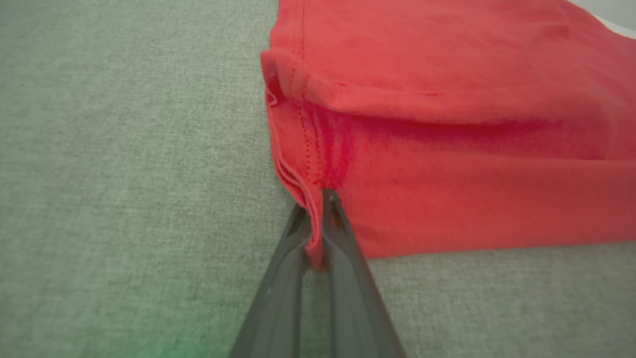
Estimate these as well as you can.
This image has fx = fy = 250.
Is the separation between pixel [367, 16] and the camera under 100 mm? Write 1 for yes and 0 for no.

0

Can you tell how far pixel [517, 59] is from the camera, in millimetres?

I'd estimate 161 mm.

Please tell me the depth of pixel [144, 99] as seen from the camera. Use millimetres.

I'd estimate 111 mm.

